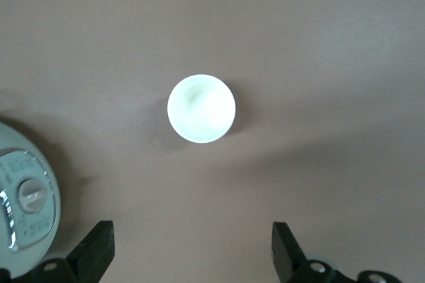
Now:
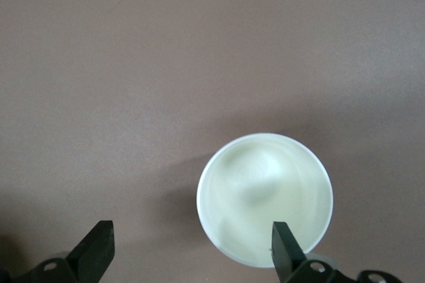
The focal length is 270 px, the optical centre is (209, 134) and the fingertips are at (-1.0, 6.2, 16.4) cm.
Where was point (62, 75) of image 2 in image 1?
[89, 42]
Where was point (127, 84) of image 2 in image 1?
[130, 49]
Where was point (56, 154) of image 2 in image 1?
[85, 93]
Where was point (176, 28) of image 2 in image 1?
[161, 14]
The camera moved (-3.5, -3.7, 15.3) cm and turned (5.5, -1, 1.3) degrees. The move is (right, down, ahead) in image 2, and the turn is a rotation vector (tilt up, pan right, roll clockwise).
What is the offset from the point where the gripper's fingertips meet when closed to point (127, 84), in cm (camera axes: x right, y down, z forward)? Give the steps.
Match in image 1: (130, 49)
Lens distortion: small
With the camera's turn undone = (130, 49) rotated by (-5.5, 1, -1.3) degrees = (135, 79)
Shift in x = 135 - 127 = 8 px, too small to triangulate
Depth by eye: about 23.9 cm
Right of the camera = (x - centre x) * depth / focal length = (127 - 209) * 23.9 / 270 = -7.3 cm
Down from the camera = (y - centre y) * depth / focal length = (84 - 134) * 23.9 / 270 = -4.4 cm
From the fingertips = (right, down, depth) - fingertips = (-7.3, -4.4, 23.9) - (-1.0, 6.2, 16.4) = (-6.3, -10.6, 7.5) cm
Is that point where the fingertips would close? no
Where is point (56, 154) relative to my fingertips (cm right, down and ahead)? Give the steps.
Match in image 1: (85, 93)
Lens distortion: small
With the camera's turn undone = (85, 93) rotated by (-5.5, 1, -1.3) degrees = (91, 122)
Shift in x = 91 - 56 = 35 px
Pixels from centre = 91 - 209 = -118 px
Depth = (focal length * move right - pixels from centre * move ahead) / shift = (270 * (-3.5) - (-118) * 15.3) / 35 = (-945 - (-1805.4)) / 35 = 860.4 / 35 = 24.6 cm
Right of the camera: about -14.1 cm
Down from the camera: about 1.8 cm
From the fingertips = (right, down, depth) - fingertips = (-14.1, 1.8, 24.6) - (-1.0, 6.2, 16.4) = (-13.1, -4.4, 8.2) cm
Is that point where the fingertips would close? no
